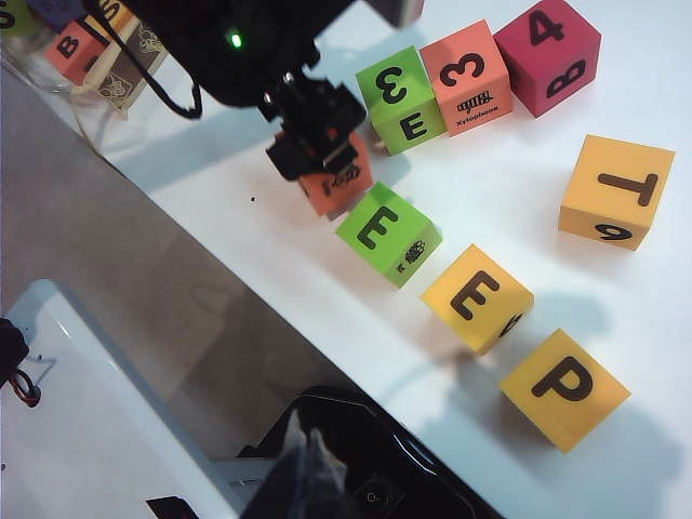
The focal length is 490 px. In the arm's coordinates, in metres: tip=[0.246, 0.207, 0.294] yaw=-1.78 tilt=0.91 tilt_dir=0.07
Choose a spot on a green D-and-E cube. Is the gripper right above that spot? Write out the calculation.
Green D-and-E cube: pixel (385, 229)
Going straight down, the gripper lands at: (475, 429)
Error right in the image: about -0.047 m
Error up in the image: about 0.130 m
Image right, in the arm's axes = (cos(yaw), sin(yaw)) = (cos(-1.78), sin(-1.78)) = (-0.208, -0.978)
Image up, in the arm's axes = (-sin(yaw), cos(yaw)) = (0.978, -0.208)
Move = error right * image right + error up * image up = -0.047 * (-0.208, -0.978) + 0.130 * (0.978, -0.208) = (0.137, 0.019) m
Target = tip + move = (0.246, 0.207) + (0.137, 0.019) = (0.383, 0.226) m
Length of the move = sqrt(0.137^2 + 0.019^2) = 0.138 m
Lined up (within 0.02 m)? 0.138 >= 0.02, so no
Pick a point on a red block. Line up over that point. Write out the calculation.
Red block: pixel (548, 45)
Going straight down, the gripper lands at: (475, 429)
Error right in the image: about 0.069 m
Error up in the image: about 0.248 m
Image right, in the arm's axes = (cos(yaw), sin(yaw)) = (cos(-1.78), sin(-1.78)) = (-0.208, -0.978)
Image up, in the arm's axes = (-sin(yaw), cos(yaw)) = (0.978, -0.208)
Move = error right * image right + error up * image up = 0.069 * (-0.208, -0.978) + 0.248 * (0.978, -0.208) = (0.228, -0.119) m
Target = tip + move = (0.246, 0.207) + (0.228, -0.119) = (0.474, 0.088) m
Length of the move = sqrt(0.228^2 + (-0.119)^2) = 0.257 m
Lined up before the move (within 0.02 m)? 0.257 >= 0.02, so no
